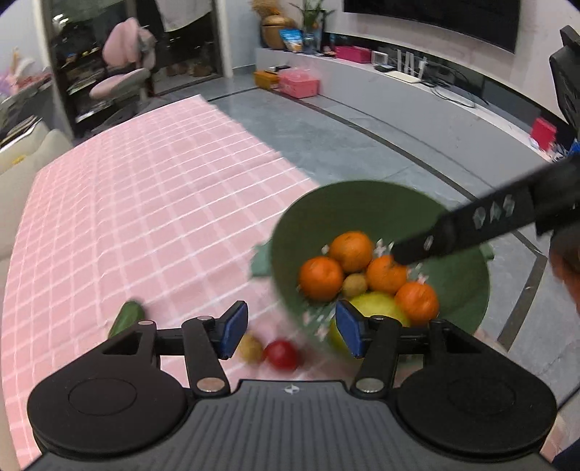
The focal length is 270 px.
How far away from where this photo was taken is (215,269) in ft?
0.996

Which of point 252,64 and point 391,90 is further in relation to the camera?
point 252,64

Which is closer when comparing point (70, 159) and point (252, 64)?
point (70, 159)

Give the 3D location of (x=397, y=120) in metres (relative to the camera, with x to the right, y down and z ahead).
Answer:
(0.626, -0.732, 1.434)

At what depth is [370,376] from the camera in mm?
64

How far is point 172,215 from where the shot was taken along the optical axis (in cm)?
36.8

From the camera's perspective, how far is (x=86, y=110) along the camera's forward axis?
5.779 feet

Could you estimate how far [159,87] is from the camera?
2539mm

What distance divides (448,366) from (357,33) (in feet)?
7.178

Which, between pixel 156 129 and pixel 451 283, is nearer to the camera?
pixel 451 283

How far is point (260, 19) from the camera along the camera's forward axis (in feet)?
6.421

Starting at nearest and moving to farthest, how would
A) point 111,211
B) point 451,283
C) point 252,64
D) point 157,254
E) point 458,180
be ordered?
point 451,283, point 157,254, point 111,211, point 458,180, point 252,64

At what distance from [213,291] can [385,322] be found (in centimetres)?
22.4

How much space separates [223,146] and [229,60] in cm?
257.8

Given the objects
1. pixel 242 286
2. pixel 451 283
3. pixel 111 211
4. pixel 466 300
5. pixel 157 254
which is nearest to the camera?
pixel 466 300

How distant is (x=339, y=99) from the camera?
68.28 inches

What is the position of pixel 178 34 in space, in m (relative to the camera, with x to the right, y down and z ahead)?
(-1.402, -2.544, 2.369)

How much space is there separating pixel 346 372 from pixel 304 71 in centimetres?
213.4

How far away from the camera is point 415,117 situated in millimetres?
1311

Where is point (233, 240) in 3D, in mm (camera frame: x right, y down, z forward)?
(-74, -2, 333)

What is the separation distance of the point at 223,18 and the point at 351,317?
3.004 metres

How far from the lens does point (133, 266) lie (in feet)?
1.002

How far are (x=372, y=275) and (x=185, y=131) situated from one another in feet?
1.787
